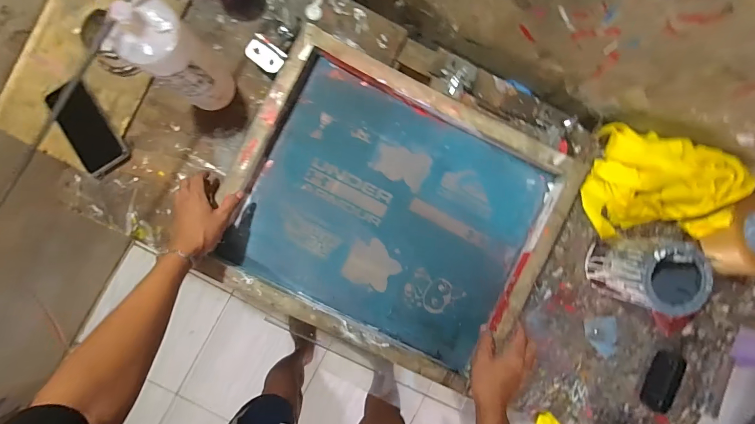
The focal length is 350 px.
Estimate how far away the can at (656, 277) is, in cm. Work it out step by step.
Edges: (589, 249), (713, 290)
True size ≈ 22.3 cm
Size in the image = √((713 - 589)² + (290 - 249)²) = 131 px
Distance = focal length × true size / size in the image = 350 × 22.3 / 131 = 59.6 cm
